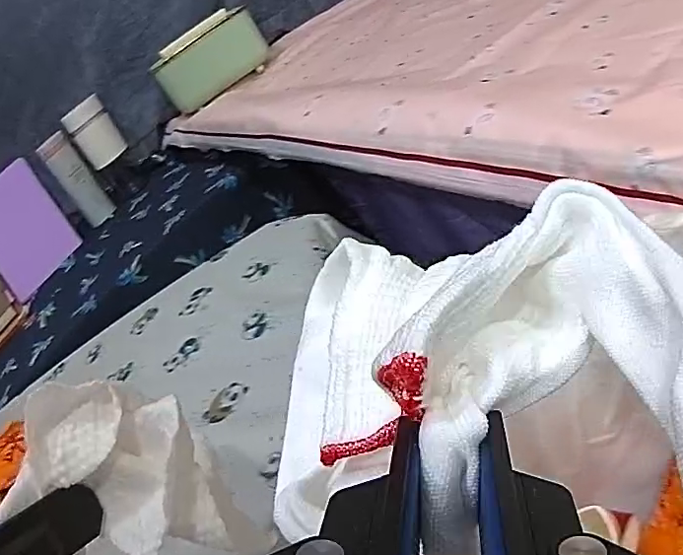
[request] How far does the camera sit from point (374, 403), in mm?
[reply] 127
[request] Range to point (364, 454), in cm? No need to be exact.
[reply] 12
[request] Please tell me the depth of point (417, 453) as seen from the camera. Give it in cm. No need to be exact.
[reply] 11
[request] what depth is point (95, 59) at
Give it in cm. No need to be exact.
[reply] 103
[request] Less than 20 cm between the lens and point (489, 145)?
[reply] no
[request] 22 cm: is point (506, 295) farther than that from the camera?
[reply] no
